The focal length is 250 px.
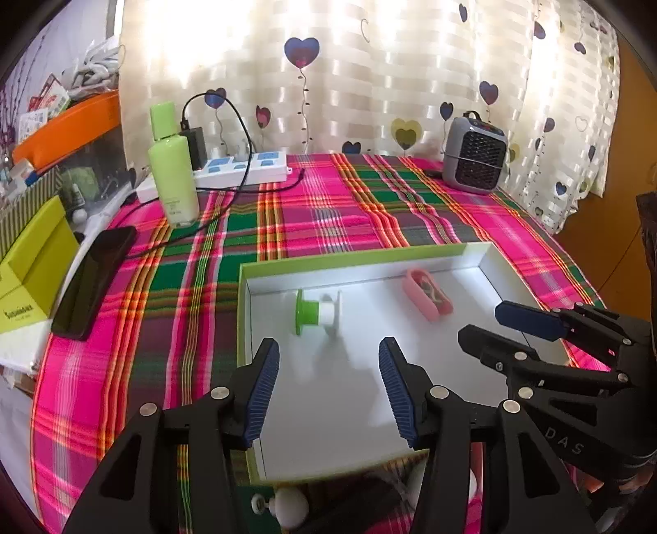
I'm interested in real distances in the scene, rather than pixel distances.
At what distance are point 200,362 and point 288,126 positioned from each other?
0.437m

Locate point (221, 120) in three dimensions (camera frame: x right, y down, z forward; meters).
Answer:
(-0.215, -0.319, 0.402)

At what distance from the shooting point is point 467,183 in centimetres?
35.9

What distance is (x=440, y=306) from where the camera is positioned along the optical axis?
0.189 meters

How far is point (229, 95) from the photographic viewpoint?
1.197ft

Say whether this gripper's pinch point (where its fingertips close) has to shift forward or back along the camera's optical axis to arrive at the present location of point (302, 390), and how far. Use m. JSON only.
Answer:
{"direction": "forward", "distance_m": 0.021}

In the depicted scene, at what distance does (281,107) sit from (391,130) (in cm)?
24.2

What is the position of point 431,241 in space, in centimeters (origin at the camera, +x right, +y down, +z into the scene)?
(11.7, -4.3, 26.9)

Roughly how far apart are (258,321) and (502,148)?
1.466ft

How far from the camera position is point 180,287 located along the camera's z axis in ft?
0.670

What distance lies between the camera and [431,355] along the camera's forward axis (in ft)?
0.563

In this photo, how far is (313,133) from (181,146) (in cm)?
29.8

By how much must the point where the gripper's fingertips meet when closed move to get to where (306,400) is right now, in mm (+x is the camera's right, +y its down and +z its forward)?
(-14, 42, 16)

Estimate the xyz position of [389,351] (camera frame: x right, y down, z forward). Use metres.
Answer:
(0.026, 0.031, 0.102)

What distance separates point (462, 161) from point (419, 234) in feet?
0.623

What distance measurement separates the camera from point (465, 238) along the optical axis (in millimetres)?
280

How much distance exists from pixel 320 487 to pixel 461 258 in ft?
0.743

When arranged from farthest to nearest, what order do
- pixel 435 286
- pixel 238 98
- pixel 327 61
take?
pixel 238 98
pixel 327 61
pixel 435 286

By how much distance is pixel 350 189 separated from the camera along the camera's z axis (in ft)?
1.122

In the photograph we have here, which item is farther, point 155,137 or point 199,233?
point 199,233

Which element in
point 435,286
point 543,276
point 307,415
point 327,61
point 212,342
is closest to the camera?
point 307,415

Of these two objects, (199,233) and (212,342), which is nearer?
(212,342)

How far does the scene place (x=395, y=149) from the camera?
0.499 m

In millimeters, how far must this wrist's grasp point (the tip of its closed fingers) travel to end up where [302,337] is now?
52

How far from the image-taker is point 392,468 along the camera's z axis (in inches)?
4.64

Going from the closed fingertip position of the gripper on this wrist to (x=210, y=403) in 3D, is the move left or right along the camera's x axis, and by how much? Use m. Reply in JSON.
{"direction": "left", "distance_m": 0.038}

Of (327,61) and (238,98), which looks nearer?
(327,61)
